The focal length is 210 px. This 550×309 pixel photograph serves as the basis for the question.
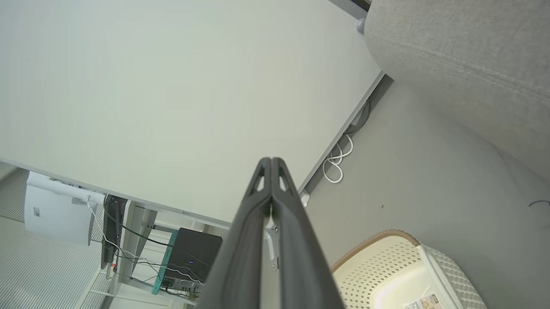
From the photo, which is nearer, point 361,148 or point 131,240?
point 361,148

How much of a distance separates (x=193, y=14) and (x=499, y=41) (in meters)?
0.64

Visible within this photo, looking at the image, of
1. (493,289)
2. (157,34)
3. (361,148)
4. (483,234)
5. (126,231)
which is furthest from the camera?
(126,231)

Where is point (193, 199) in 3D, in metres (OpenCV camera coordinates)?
(-0.350, 0.204, 0.915)

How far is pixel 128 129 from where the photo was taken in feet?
2.35

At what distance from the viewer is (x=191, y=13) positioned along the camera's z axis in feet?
1.83

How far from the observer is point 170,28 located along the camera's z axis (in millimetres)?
572

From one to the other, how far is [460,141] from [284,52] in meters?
0.51

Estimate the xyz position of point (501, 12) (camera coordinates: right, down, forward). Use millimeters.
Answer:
(178, -110, 149)

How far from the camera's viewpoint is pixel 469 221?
40.1 centimetres

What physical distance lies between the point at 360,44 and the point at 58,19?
85.5 cm

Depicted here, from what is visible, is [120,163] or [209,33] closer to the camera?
[209,33]

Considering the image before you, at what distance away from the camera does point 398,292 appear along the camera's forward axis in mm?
467

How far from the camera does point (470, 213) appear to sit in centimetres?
40.4

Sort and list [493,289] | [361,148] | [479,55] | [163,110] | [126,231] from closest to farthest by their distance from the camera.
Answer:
[479,55], [493,289], [163,110], [361,148], [126,231]

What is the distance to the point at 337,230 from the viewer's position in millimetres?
741

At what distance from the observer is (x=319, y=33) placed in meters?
0.62

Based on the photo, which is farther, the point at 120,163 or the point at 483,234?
the point at 120,163

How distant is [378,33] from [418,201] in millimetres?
408

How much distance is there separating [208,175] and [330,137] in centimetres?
50.7

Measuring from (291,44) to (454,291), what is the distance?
0.65 metres

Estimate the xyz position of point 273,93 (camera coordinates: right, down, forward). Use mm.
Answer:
(1, -197, 700)

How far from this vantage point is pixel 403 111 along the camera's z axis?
0.65 m
